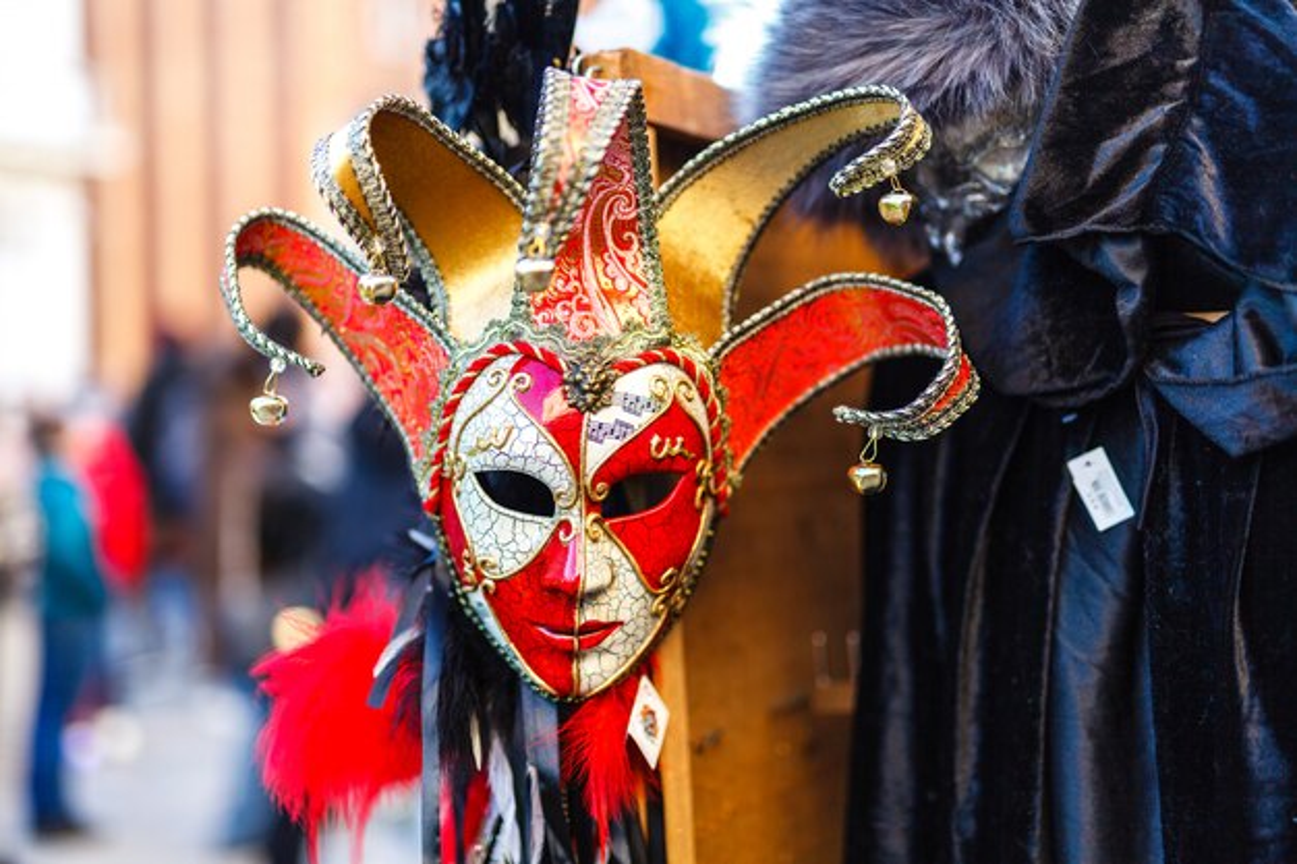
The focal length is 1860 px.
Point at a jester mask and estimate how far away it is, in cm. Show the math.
Position in the image: (591, 344)
Edges: (268, 388), (945, 307)
Apparent span = √((945 - 268)² + (388 - 307)²) = 682 px
Actual span ≈ 38.4 cm
Distance = focal length · actual span / apparent span = 1860 · 38.4 / 682 = 104.7 cm
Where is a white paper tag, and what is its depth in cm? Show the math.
Position in the image: (649, 722)
Edges: (647, 676), (651, 767)
Apparent span = √((651 - 647)² + (767 - 676)²) = 91 px
Actual span ≈ 5.4 cm
Distance = focal length · actual span / apparent span = 1860 · 5.4 / 91 = 110.4 cm
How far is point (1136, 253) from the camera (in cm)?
106.3
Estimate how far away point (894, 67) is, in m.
1.114
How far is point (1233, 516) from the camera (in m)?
1.045
